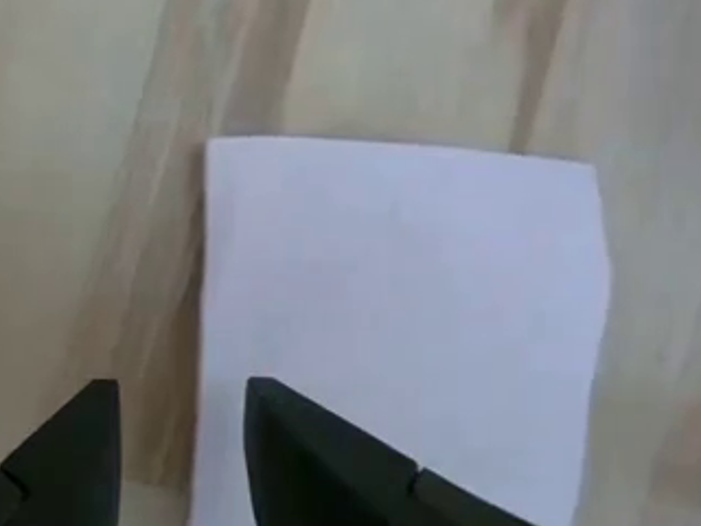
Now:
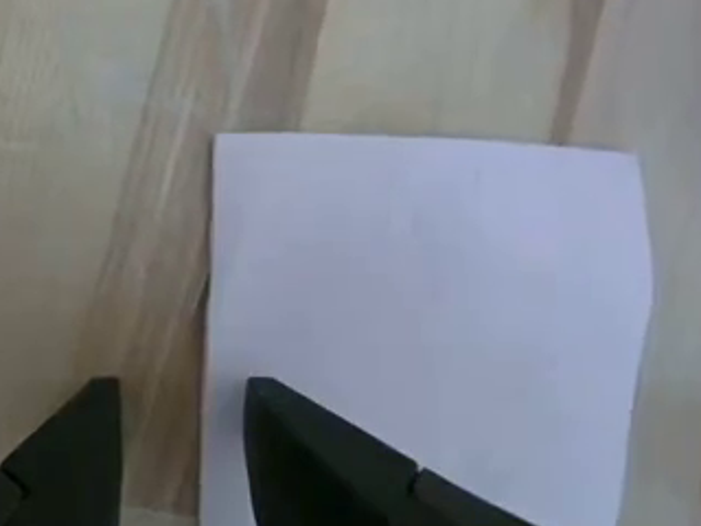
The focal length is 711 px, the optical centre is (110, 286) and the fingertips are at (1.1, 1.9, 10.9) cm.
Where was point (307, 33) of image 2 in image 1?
[285, 52]
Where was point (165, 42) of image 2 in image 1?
[156, 60]
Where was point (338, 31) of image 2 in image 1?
[313, 51]
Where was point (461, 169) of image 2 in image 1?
[434, 176]
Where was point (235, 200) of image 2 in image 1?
[227, 202]
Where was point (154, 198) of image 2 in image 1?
[144, 199]
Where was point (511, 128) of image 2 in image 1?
[476, 137]
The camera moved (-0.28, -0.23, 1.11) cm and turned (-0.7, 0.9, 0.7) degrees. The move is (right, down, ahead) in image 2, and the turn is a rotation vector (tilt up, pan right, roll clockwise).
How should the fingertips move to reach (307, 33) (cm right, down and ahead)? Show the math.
In image 1: (285, 52)
Lens distortion: small
Corrected for the turn = (285, 52) rotated by (0.7, -0.9, -0.7) degrees = (271, 41)
Parallax in x = 271 − 307 = -36 px
Pixels from centre = 271 − 110 = 161 px
Depth = (focal length × move right − pixels from centre × move ahead) / parallax = (711 × (-0.28) − 161 × 1.11) / (-36) = (-199.08 − 178.71) / (-36) = -377.79 / (-36) = 10.5 cm
Right of the camera = (x − centre x) × depth / focal length = (307 − 110) × 10.5 / 711 = 2.9 cm
Down from the camera = (y − centre y) × depth / focal length = (33 − 286) × 10.5 / 711 = -3.7 cm
Offset = (right, down, depth) − fingertips = (2.9, -3.7, 10.5) − (1.1, 1.9, 10.9) = (1.8, -5.6, -0.4) cm
Between the fingers? no
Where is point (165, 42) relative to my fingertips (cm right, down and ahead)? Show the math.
In image 1: (156, 60)
Lens distortion: small
Corrected for the turn = (156, 60) rotated by (0.7, -0.9, -0.7) degrees = (142, 50)
Parallax in x = 142 − 165 = -23 px
Pixels from centre = 142 − 110 = 32 px
Depth = (focal length × move right − pixels from centre × move ahead) / parallax = (711 × (-0.28) − 32 × 1.11) / (-23) = (-199.08 − 35.52) / (-23) = -234.6 / (-23) = 10.2 cm
Right of the camera = (x − centre x) × depth / focal length = (165 − 110) × 10.2 / 711 = 0.8 cm
Down from the camera = (y − centre y) × depth / focal length = (42 − 286) × 10.2 / 711 = -3.5 cm
Offset = (right, down, depth) − fingertips = (0.8, -3.5, 10.2) − (1.1, 1.9, 10.9) = (-0.3, -5.4, -0.7) cm
Between the fingers? no
